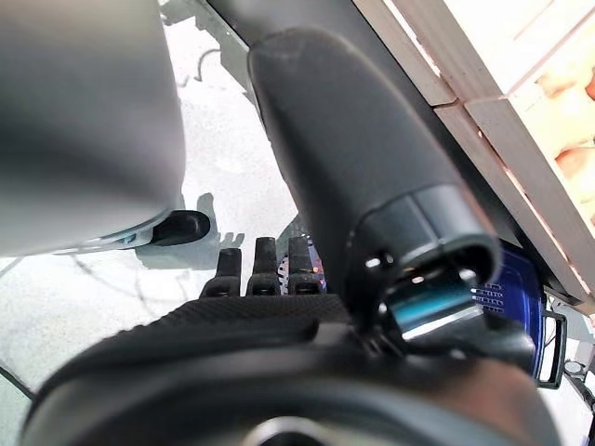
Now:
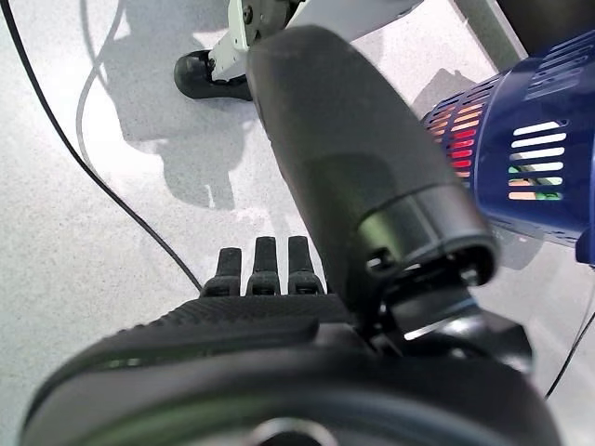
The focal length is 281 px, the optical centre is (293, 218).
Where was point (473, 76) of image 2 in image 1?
hidden
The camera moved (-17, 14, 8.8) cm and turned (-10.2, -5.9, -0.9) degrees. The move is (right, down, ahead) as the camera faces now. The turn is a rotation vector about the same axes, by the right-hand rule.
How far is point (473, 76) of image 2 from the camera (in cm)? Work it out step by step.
In image 1: hidden, so can't triangulate
Depth ≈ 46.0 cm
